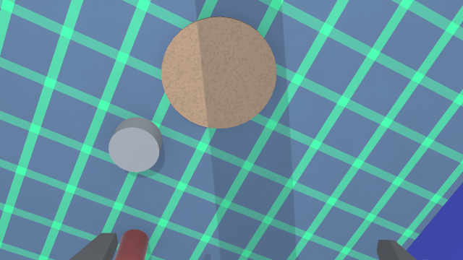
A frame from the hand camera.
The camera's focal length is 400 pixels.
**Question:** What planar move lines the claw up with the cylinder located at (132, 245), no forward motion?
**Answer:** 4.4 in left, 7.8 in down.

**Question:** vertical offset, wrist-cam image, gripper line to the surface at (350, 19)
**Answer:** 0.7 in up.

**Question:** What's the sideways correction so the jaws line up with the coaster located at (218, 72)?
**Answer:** 1.0 in left.

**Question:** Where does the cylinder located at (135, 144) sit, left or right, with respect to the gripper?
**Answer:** Left.

